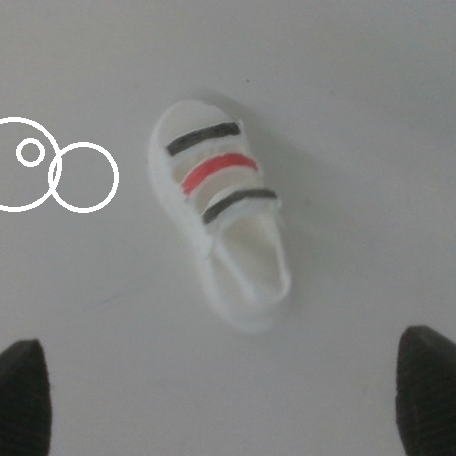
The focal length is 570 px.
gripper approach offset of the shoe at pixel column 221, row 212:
16.2 centimetres
